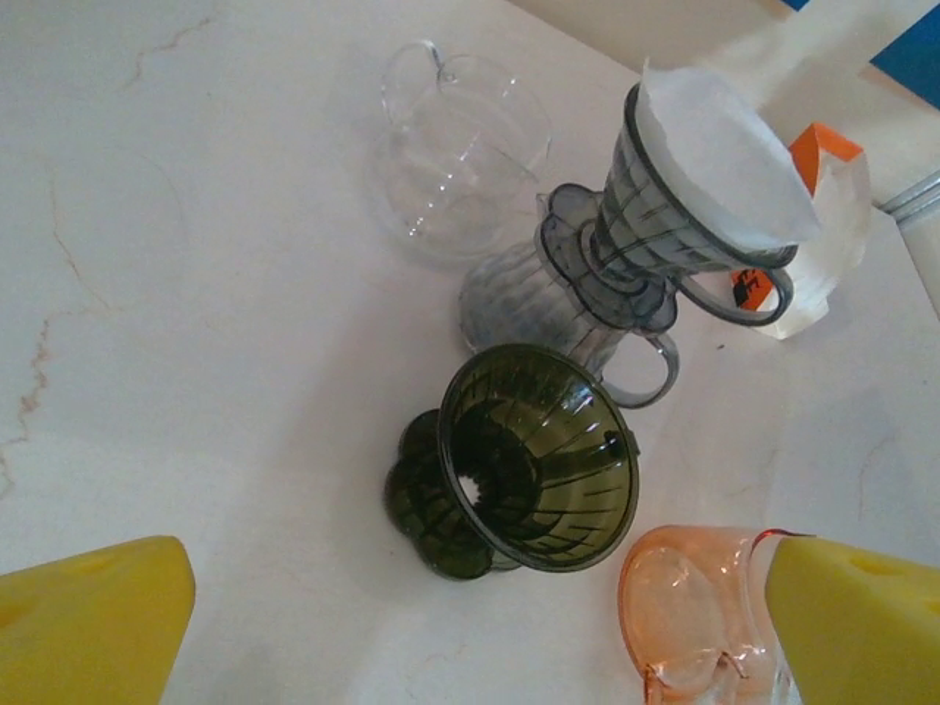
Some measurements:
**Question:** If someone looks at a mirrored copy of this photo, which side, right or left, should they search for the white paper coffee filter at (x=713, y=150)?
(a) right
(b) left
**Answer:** b

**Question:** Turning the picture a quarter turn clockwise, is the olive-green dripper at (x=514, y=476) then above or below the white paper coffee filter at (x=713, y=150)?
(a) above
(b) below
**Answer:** a

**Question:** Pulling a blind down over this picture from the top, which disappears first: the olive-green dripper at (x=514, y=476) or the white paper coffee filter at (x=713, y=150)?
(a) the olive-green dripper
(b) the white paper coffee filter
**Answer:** b

